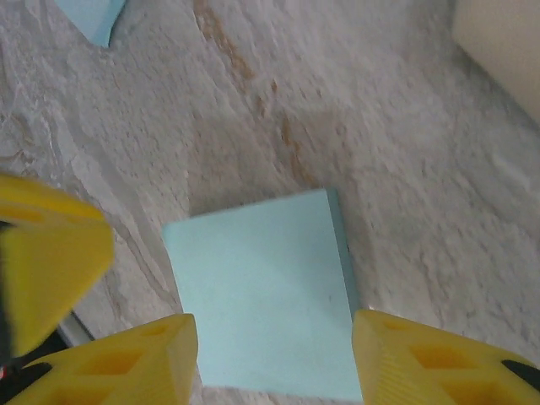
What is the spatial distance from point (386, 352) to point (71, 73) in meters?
0.221

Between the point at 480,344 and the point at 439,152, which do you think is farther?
the point at 439,152

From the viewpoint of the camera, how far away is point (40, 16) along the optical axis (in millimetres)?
205

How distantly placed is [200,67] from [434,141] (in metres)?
0.104

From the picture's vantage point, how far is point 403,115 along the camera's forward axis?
110mm

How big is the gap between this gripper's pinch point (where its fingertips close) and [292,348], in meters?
0.041

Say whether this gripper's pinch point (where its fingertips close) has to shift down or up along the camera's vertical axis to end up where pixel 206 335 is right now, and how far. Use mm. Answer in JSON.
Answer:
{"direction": "down", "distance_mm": 23}

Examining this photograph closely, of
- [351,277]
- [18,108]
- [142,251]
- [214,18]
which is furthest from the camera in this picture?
[18,108]

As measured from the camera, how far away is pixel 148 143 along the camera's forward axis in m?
0.170

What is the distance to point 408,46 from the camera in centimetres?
10.7

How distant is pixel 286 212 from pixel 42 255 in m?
0.076

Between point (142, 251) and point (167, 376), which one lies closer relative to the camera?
point (167, 376)

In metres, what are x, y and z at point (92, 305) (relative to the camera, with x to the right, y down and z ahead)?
(-0.114, 0.065, 0.209)

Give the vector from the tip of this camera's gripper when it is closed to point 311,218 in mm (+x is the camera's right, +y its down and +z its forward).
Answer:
(14, -30, 26)

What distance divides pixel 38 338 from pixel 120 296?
0.377ft

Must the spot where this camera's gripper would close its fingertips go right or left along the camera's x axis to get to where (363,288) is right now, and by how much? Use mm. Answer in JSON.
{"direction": "right", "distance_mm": 33}

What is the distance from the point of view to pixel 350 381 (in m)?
0.118

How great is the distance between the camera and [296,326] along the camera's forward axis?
4.95 inches

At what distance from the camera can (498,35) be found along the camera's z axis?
0.082 metres

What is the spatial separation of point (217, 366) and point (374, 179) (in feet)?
0.344

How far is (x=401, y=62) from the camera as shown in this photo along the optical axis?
109 mm

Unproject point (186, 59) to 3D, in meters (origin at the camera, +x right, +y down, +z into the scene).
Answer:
(-0.040, -0.067, 0.153)

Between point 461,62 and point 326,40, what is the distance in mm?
46

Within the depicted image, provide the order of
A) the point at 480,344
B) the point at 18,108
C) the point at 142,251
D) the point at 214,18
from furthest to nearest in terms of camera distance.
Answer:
the point at 18,108 > the point at 142,251 > the point at 214,18 > the point at 480,344

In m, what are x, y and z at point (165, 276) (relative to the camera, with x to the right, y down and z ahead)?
(-0.056, 0.039, 0.174)

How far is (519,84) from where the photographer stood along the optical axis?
83 millimetres

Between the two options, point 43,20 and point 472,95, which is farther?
point 43,20
